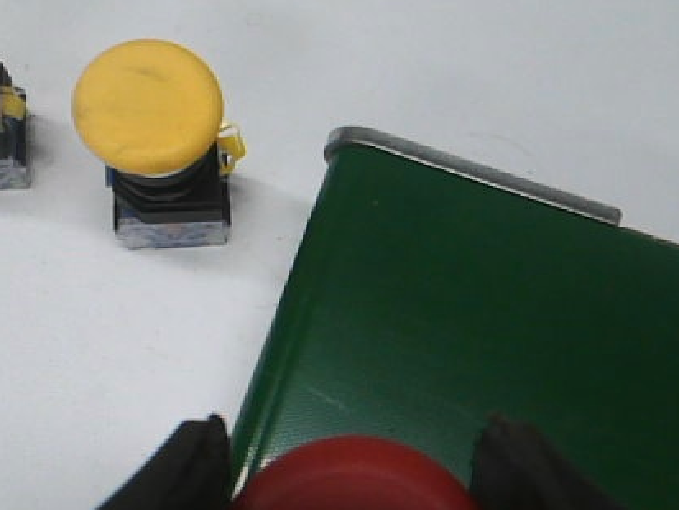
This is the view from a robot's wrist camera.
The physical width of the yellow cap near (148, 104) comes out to 38 mm.
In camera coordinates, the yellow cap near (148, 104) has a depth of 209 mm.
